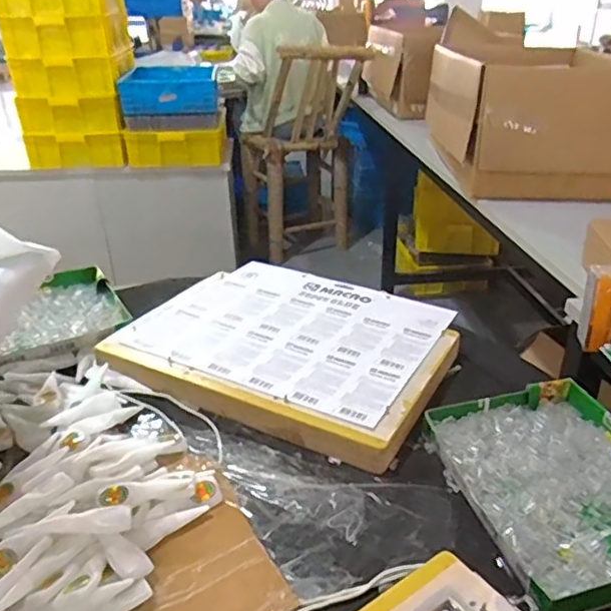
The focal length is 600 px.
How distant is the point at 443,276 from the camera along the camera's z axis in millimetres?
2703

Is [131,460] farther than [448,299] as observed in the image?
No

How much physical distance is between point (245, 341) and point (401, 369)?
21.4 cm

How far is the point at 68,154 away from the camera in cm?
242.6

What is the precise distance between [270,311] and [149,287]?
244 millimetres

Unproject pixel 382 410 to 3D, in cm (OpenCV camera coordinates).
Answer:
(8.7, 11.9, 67.2)

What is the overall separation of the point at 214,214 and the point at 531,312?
1507 millimetres

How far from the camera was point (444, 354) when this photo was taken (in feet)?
2.543

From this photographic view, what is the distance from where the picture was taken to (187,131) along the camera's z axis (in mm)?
2374

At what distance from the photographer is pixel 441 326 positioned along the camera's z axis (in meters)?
0.834

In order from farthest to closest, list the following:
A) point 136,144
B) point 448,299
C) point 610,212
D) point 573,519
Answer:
1. point 448,299
2. point 136,144
3. point 610,212
4. point 573,519

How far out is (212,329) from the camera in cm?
83.6

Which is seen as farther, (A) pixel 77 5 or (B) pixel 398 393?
(A) pixel 77 5

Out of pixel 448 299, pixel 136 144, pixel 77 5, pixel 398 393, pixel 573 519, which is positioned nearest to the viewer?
pixel 573 519

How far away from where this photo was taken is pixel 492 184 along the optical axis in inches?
55.39

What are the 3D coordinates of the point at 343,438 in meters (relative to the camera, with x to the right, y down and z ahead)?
(0.042, 0.145, 0.649)

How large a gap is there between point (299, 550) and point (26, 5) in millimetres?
2278

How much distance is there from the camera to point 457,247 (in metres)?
2.563

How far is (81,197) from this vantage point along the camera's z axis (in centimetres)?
248.5

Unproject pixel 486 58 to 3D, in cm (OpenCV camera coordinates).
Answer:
(74.3, -101.3, 239.9)

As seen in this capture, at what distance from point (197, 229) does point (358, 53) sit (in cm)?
109.6

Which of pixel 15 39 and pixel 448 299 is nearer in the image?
pixel 15 39

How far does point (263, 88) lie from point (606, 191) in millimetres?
1746
